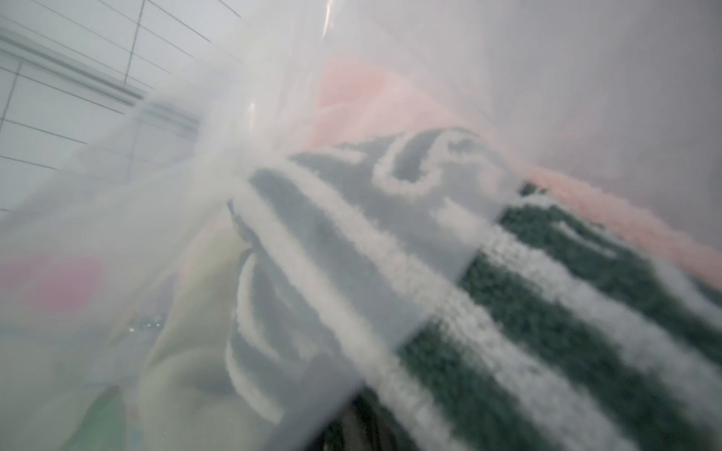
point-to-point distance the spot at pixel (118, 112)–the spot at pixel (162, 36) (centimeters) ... 23.5
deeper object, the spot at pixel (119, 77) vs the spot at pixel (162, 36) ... spot at pixel (119, 77)
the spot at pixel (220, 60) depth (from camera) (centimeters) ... 44.6
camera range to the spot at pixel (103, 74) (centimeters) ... 48.5
